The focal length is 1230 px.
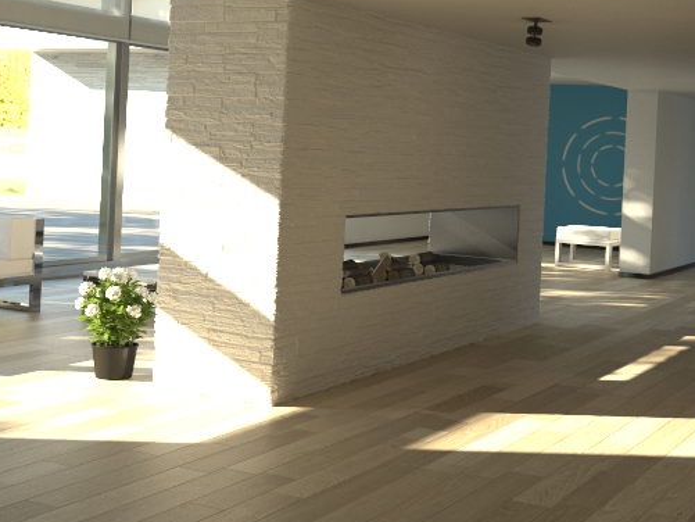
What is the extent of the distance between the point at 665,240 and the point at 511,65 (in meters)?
5.58

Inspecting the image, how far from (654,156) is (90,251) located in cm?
579

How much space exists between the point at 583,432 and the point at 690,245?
9.17 m

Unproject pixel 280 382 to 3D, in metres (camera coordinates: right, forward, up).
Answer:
(-0.32, 5.94, -0.57)

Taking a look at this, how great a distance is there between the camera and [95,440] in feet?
16.7

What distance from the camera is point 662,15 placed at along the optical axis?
5.96 metres

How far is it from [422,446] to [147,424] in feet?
3.91

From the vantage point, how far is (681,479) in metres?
4.92

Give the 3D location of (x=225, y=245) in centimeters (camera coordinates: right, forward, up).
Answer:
(-59, 595, 8)

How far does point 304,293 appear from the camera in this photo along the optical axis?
19.9 feet

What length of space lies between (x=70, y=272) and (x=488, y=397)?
5321 mm

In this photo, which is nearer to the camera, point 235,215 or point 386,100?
point 235,215

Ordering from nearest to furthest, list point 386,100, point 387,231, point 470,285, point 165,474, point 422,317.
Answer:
point 165,474, point 386,100, point 422,317, point 470,285, point 387,231

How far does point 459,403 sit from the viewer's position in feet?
20.2

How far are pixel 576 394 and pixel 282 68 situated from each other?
2321 mm

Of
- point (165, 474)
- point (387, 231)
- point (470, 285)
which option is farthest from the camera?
point (387, 231)

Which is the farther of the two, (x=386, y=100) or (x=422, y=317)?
(x=422, y=317)

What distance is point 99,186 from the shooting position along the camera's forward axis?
10.9 m

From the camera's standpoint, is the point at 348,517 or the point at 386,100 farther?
the point at 386,100

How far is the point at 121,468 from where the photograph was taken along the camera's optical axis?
15.4ft

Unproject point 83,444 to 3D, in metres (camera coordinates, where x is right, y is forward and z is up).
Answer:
(-1.05, 5.01, -0.73)

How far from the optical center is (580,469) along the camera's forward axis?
498 centimetres

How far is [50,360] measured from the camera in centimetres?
679
